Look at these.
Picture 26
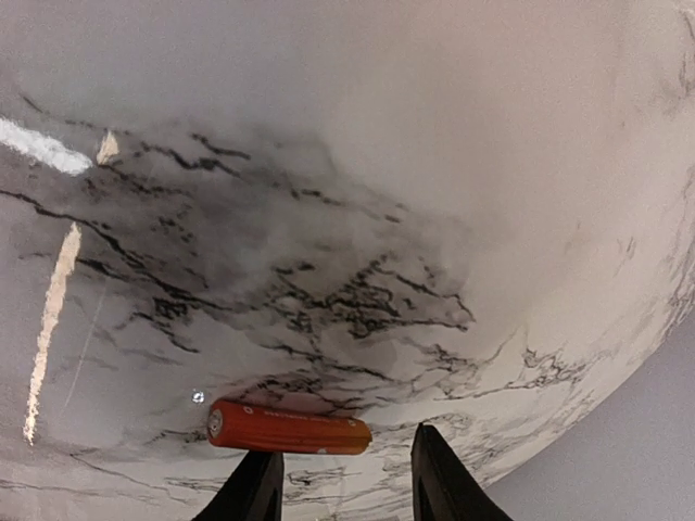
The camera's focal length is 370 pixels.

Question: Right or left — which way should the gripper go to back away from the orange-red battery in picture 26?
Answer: right

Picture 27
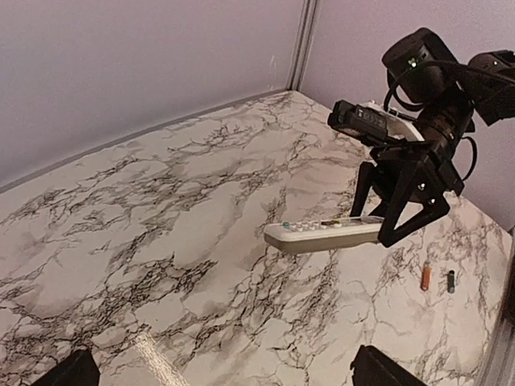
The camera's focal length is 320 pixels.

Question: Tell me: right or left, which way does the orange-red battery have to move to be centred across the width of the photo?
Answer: left

